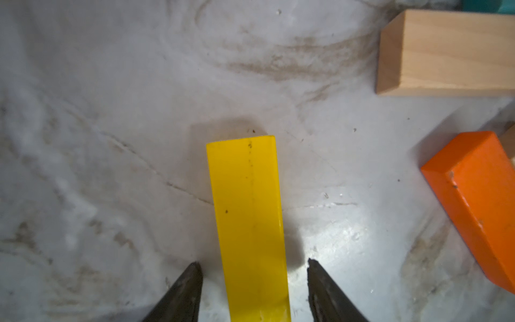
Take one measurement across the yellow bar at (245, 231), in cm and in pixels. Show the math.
Actual span ≈ 2.7 cm
Edges: (218, 234), (283, 228)
Span in the image = √((283 − 218)² + (234 − 228)²) = 65 px
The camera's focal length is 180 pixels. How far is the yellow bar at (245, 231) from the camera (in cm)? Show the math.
Depth = focal length × actual span ÷ span in the image = 180 × 2.7 ÷ 65 = 7.5 cm
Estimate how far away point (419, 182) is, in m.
0.10
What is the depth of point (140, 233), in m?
0.09
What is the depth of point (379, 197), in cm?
10.1
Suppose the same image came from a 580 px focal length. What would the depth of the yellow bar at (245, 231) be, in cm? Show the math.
Depth = focal length × actual span ÷ span in the image = 580 × 2.7 ÷ 65 = 24.1 cm
